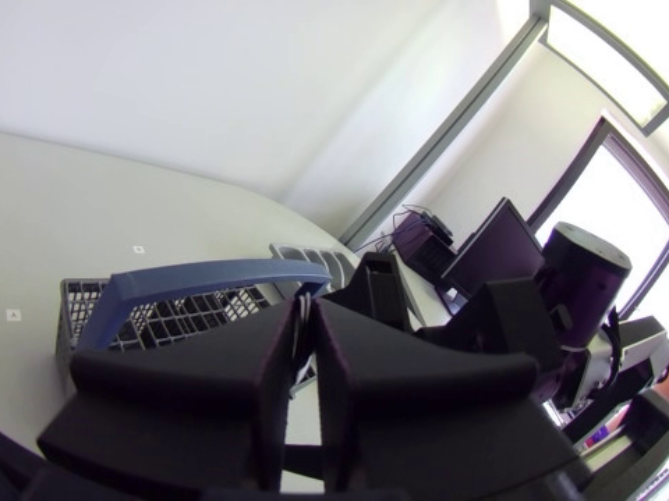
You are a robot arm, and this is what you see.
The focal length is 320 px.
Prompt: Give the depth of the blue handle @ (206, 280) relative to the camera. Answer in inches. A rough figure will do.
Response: 6 in

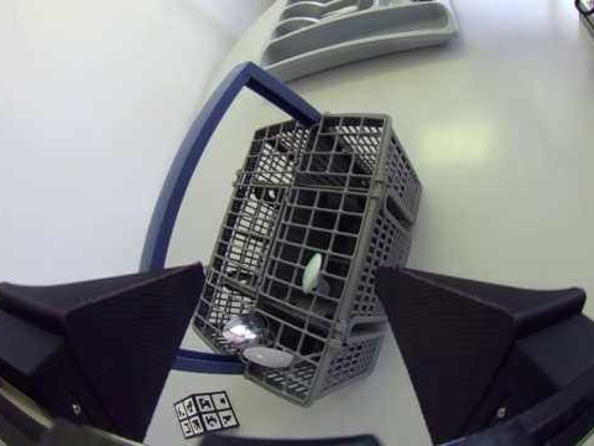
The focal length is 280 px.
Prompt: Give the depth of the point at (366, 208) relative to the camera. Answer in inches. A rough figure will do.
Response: 7 in

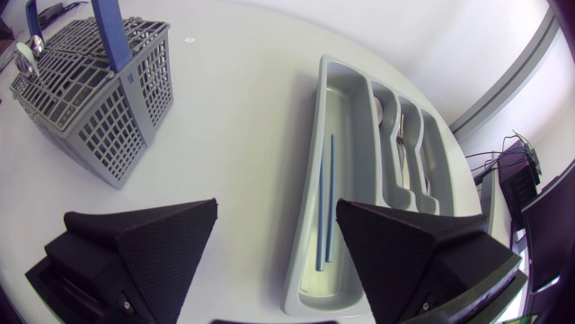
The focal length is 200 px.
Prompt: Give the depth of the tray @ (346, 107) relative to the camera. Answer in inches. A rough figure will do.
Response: 13 in

